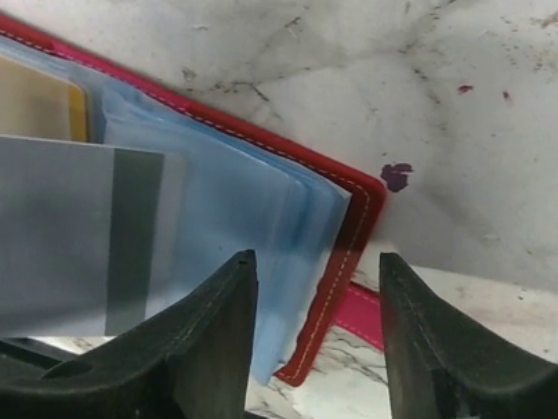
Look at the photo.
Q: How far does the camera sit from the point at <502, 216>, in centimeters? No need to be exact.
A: Roughly 13 cm from the viewpoint.
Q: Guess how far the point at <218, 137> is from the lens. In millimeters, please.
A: Close to 149 mm.
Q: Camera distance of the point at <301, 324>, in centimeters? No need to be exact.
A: Roughly 18 cm from the viewpoint.
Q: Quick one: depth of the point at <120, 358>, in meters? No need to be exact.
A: Maybe 0.08 m.
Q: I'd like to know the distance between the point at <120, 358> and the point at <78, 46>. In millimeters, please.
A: Approximately 106 mm.
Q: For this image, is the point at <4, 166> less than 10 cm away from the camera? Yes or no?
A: no
